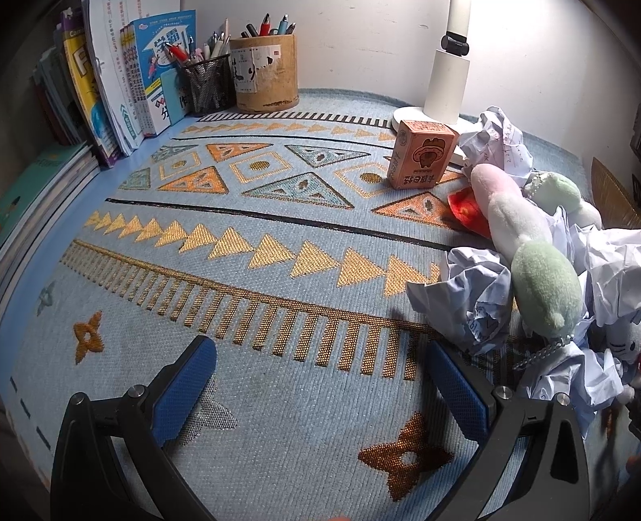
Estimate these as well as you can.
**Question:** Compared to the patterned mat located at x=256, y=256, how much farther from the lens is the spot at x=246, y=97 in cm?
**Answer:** 13.9

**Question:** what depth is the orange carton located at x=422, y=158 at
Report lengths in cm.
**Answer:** 16.5

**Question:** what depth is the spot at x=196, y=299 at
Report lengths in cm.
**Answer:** 12.9

